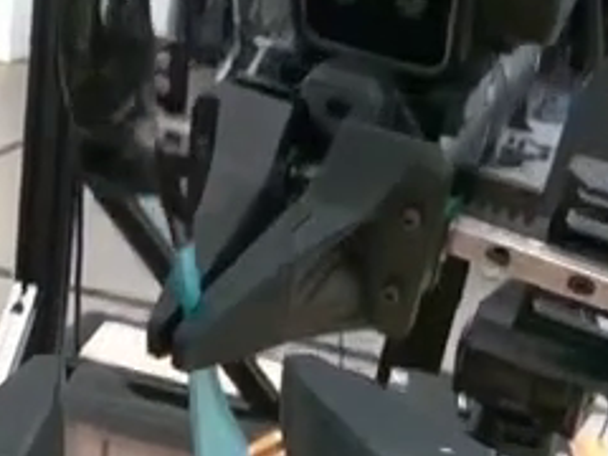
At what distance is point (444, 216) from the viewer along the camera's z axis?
0.223 metres

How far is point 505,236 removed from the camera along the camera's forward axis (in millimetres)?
232

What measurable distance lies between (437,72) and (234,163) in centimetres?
6.1

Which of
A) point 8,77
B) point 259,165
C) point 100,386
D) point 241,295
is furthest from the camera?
point 8,77

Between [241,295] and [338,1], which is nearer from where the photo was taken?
[241,295]

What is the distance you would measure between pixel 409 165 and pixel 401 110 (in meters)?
0.029

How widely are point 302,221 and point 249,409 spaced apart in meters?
0.426

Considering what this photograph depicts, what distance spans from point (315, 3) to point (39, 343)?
45.1 centimetres

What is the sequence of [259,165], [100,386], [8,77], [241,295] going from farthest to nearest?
[8,77] → [100,386] → [259,165] → [241,295]

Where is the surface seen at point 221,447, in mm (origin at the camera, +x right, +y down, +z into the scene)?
(-21, 55, 206)

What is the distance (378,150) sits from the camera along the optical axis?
8.63 inches

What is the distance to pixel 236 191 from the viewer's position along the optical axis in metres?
0.218

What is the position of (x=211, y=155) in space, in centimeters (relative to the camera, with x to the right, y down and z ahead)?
(-2.6, -2.0, 22.9)

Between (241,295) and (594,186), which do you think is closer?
(241,295)

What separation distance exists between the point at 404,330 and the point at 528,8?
0.290ft

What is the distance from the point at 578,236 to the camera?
0.758 ft

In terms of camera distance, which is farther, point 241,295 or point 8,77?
point 8,77

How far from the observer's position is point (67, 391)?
24.86 inches

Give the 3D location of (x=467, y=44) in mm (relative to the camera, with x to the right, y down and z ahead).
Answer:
(41, -48, 232)

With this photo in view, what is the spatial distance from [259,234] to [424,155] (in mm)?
45

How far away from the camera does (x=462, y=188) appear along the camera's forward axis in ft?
0.770

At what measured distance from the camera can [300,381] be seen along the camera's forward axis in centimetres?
10.3

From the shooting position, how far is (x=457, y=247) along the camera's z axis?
233 millimetres
